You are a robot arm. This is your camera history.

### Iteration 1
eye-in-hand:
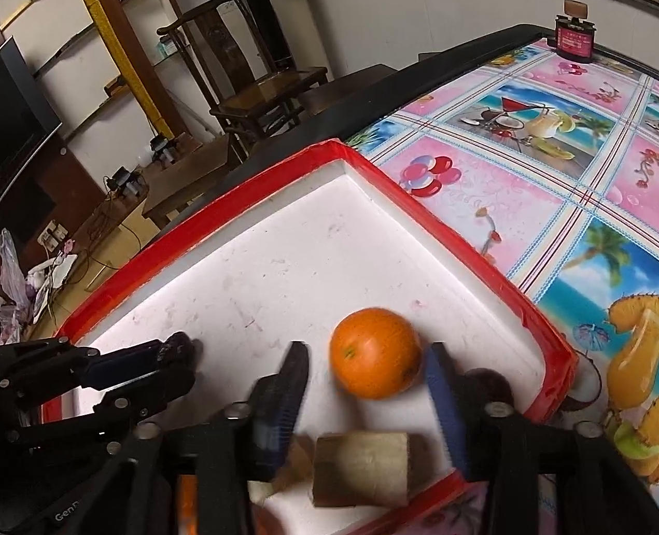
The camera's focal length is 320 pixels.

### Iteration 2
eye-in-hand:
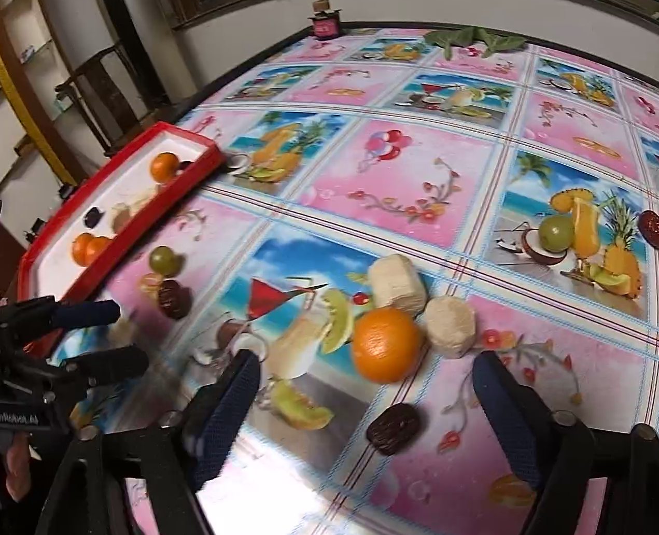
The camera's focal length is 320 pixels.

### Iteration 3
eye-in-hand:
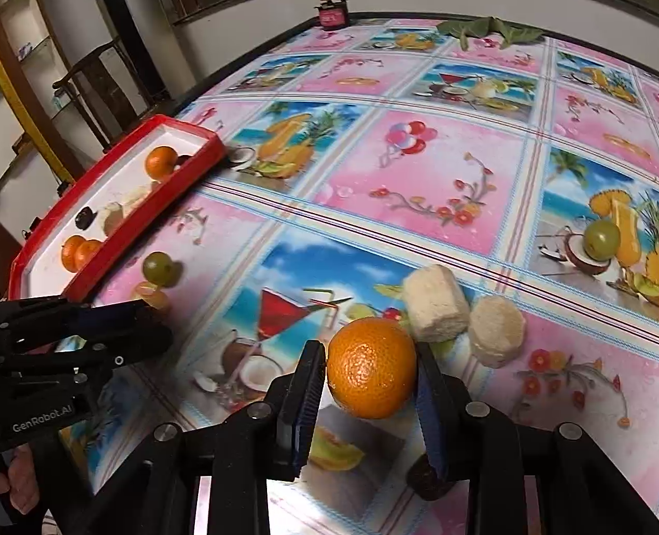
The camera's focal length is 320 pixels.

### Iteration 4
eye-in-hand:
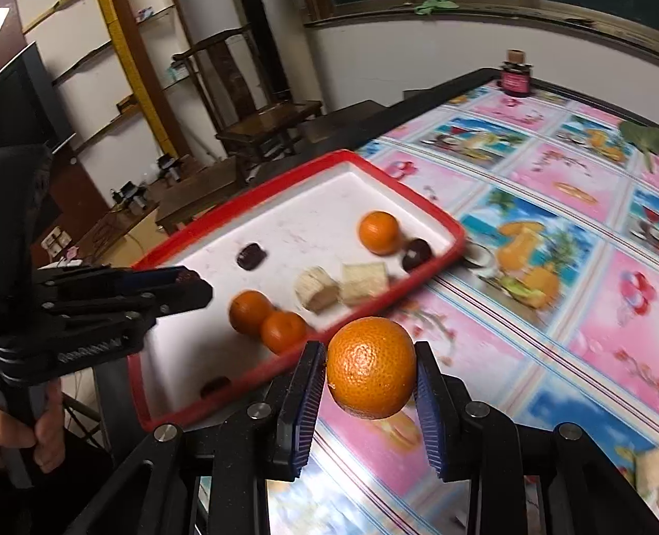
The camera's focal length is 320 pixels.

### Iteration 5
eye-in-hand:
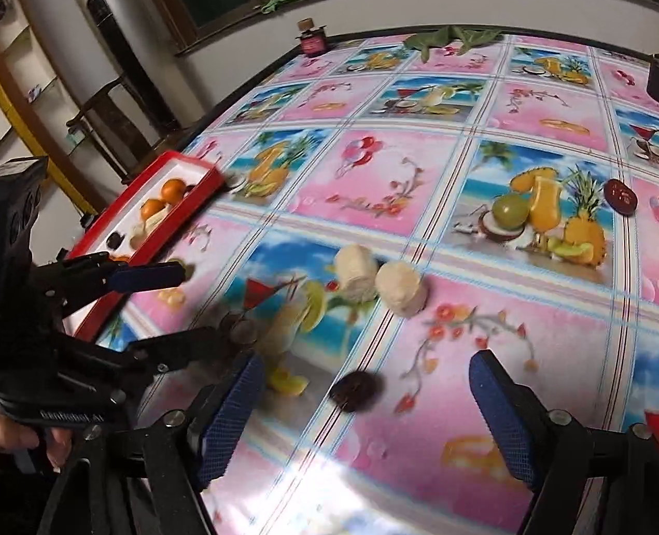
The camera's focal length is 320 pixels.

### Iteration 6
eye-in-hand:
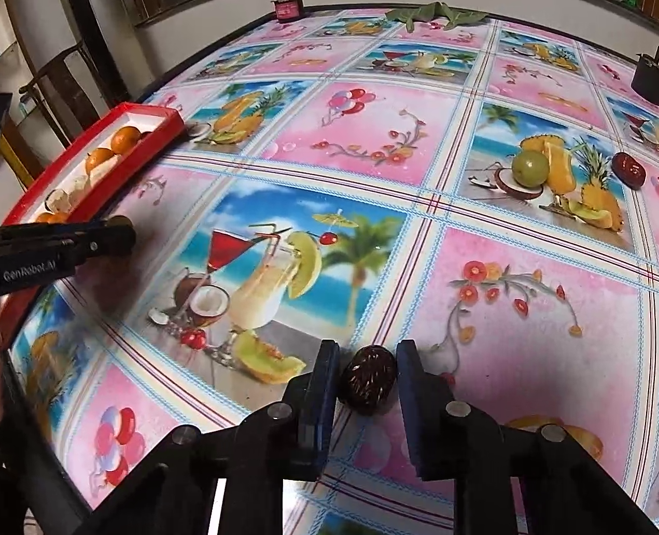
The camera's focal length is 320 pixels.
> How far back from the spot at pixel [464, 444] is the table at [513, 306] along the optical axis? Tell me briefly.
Depth difference is 71 mm.
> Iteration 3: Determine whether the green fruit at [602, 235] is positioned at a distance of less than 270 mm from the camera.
Yep
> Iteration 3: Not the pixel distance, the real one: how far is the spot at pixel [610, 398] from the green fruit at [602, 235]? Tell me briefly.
Best guess: 90 mm.
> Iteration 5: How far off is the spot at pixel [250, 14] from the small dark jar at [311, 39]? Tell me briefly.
I'd say 1211 mm.
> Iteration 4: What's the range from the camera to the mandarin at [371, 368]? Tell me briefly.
101 mm.
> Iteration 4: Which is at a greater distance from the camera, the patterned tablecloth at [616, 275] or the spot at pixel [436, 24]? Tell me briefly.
The spot at pixel [436, 24] is the farther one.
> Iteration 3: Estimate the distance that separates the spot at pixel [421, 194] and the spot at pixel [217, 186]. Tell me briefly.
It comes to 172 mm.
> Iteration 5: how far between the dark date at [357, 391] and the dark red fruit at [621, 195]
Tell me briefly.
Roughly 228 mm in a straight line.
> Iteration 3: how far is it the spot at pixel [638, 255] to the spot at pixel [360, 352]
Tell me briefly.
I get 189 mm.
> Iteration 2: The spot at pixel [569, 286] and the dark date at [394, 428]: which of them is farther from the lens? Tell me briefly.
The more distant is the spot at pixel [569, 286].
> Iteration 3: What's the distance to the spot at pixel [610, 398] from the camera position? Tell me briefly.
Depth: 100 mm.
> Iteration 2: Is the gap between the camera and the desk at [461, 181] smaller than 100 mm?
Nope
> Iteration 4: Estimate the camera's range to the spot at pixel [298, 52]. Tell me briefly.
Close to 1634 mm.
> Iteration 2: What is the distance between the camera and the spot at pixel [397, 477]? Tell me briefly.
126 mm or so.
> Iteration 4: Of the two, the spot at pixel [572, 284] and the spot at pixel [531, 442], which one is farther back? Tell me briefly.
The farther one is the spot at pixel [572, 284].
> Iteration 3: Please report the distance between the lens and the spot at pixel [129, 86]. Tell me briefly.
It's about 1397 mm away.
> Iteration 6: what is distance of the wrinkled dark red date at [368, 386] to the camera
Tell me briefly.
About 113 mm.
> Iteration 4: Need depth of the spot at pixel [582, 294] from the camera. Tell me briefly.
Roughly 195 mm from the viewpoint.
